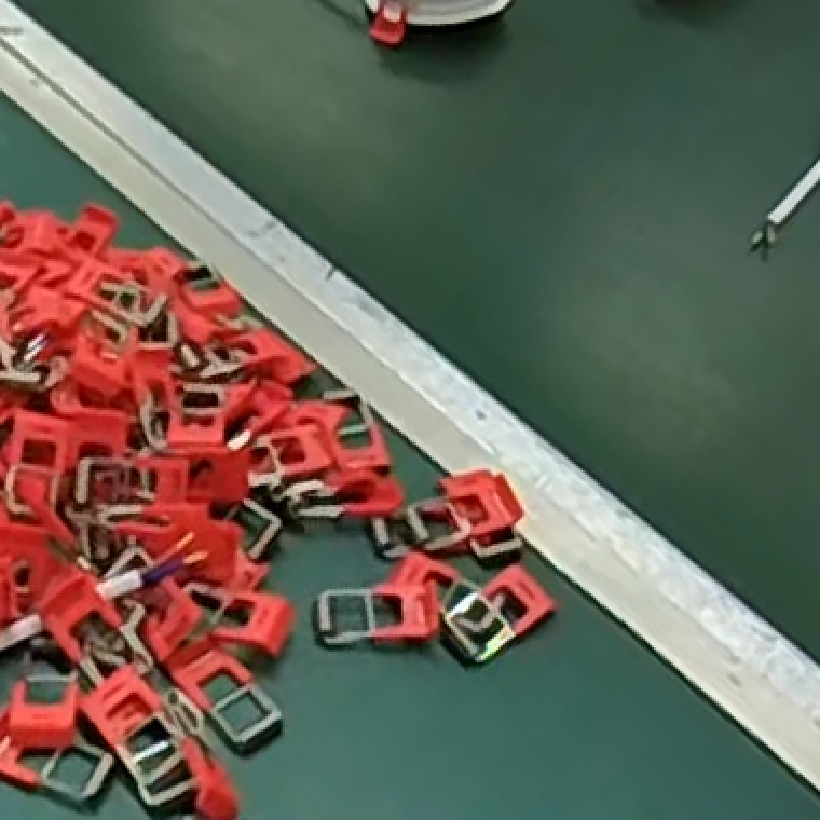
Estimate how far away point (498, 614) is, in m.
0.448
